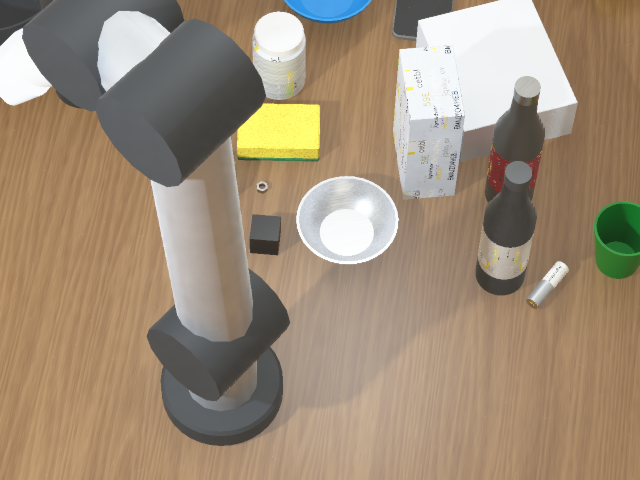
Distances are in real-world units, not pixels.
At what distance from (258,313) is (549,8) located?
2.291ft

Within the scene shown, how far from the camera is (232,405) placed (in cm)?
232.9

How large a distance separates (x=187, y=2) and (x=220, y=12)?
46mm

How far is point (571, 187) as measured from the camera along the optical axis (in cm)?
253.4

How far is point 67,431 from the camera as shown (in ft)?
7.740

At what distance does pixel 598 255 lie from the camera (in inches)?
96.23

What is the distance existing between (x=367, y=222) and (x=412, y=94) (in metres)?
0.194

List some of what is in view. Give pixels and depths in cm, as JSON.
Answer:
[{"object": "cup", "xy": [618, 239], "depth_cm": 248.8}, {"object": "bottle", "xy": [517, 137], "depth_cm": 238.1}]

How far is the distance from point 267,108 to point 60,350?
0.404 m

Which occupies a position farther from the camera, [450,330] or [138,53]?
[450,330]

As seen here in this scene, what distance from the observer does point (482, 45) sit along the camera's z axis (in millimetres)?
2554

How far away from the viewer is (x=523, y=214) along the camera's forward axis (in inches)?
91.29

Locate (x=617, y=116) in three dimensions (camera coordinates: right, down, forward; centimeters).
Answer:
(37.6, -15.6, 258.8)

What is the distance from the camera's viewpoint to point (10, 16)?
8.690 feet

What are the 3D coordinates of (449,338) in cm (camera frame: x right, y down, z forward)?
(15.4, 11.7, 242.6)

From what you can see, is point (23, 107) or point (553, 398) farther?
point (23, 107)

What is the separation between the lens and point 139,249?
2482mm

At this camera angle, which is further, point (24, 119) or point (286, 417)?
point (24, 119)
